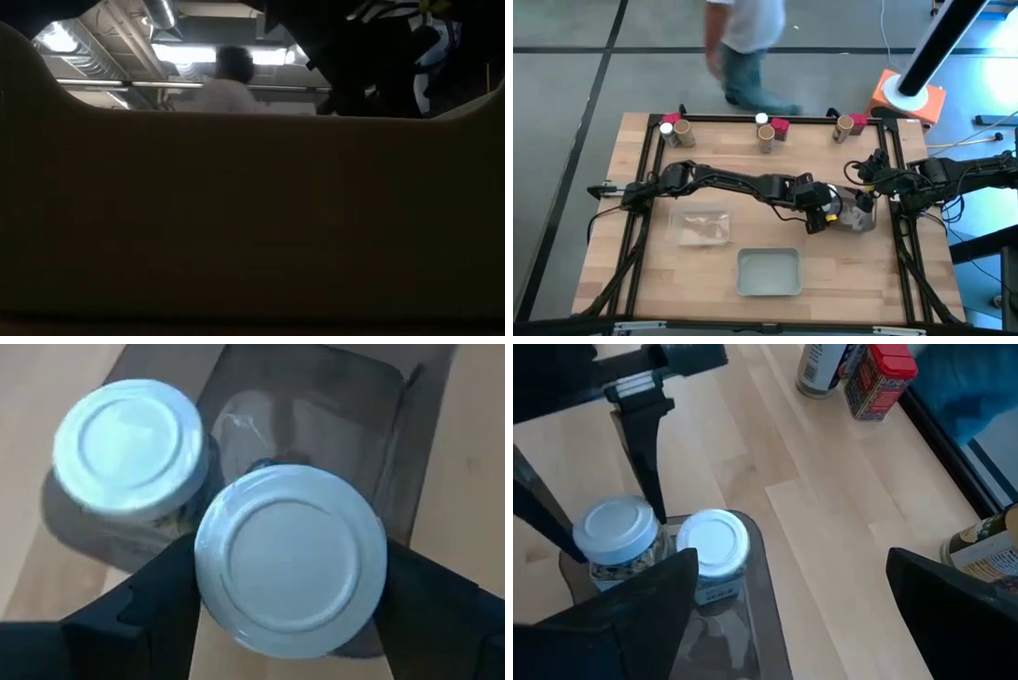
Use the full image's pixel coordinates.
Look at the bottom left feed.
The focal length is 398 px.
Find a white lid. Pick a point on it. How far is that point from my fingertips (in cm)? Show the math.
Where the fingertips would meet: pixel (273, 555), depth ≈ 11.0 cm
White lid: pixel (290, 562), depth ≈ 8.9 cm
Ahead = object depth - fingertip depth = 8.9 - 11.0 = -2.1 cm
Right of the fingertips ≈ 0.2 cm
Down from the fingertips ≈ -0.2 cm
Distance = √(ahead² + right² + down²) = √((-2.1)² + 0.2² + (-0.2)²) = 2.1 cm
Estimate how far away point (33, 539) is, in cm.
22.0
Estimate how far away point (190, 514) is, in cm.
11.5
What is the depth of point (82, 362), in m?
0.27
